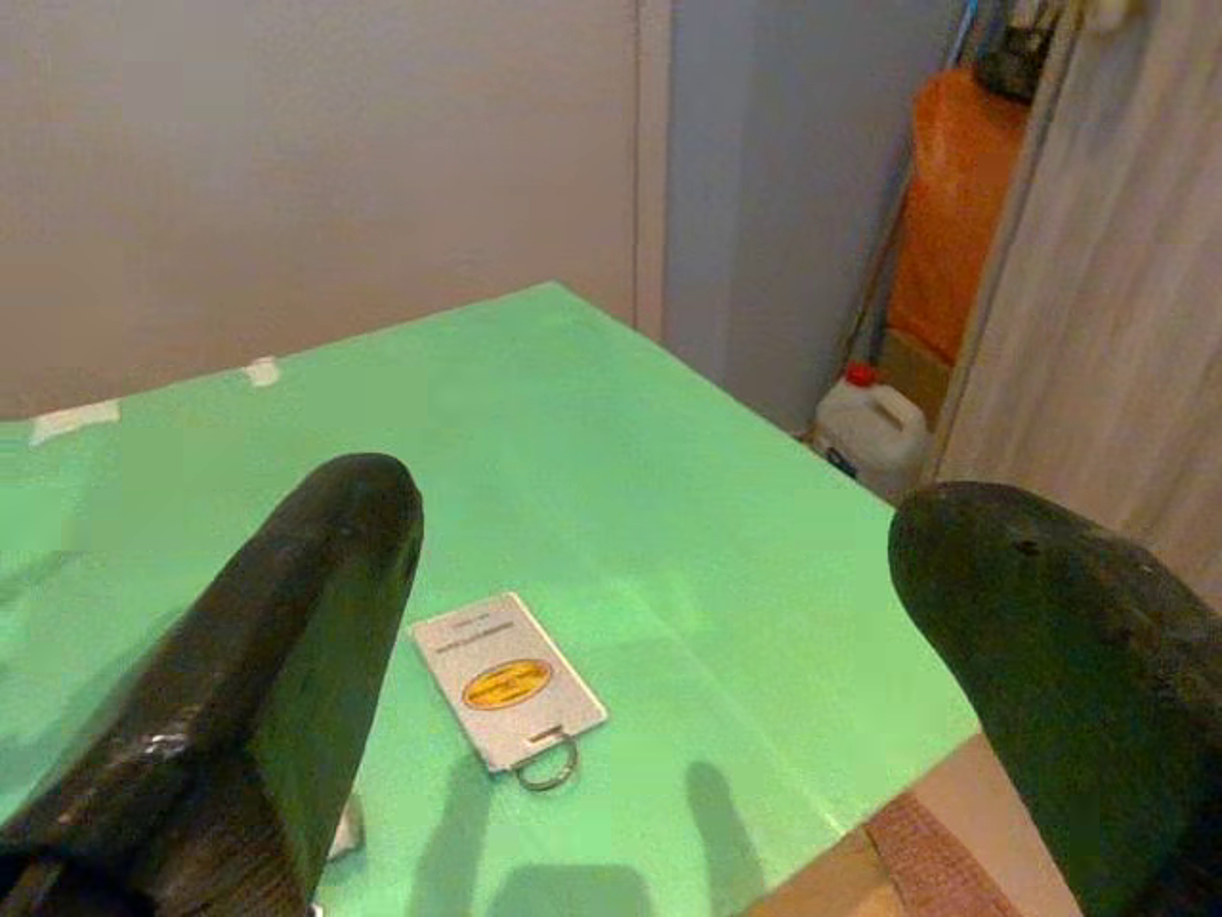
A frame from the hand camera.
**The white tag at [505, 682]: how wide?**
4.6 centimetres

